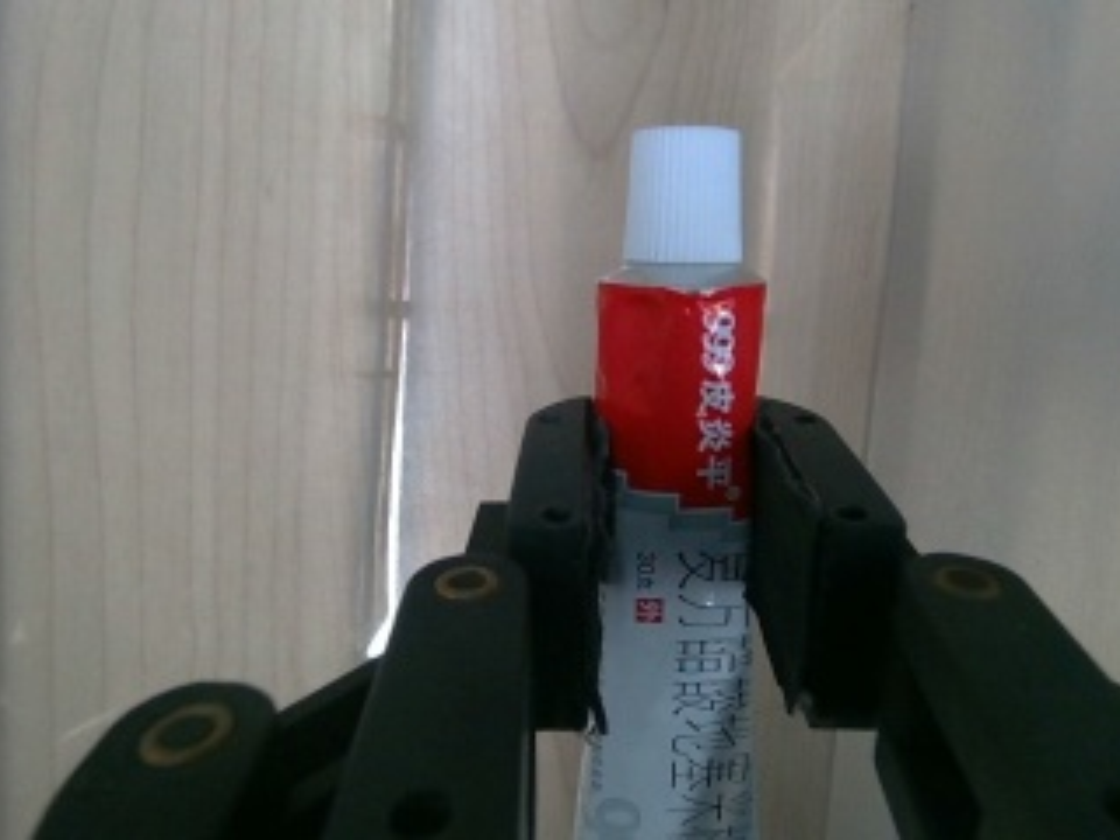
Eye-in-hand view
Input: need width of the white cap
Tell me briefly.
Output: It measures about 1.4 centimetres.
Input: Guess how far the red glue tube is from the lens. Tell me briefly.
Output: Around 10.0 centimetres.
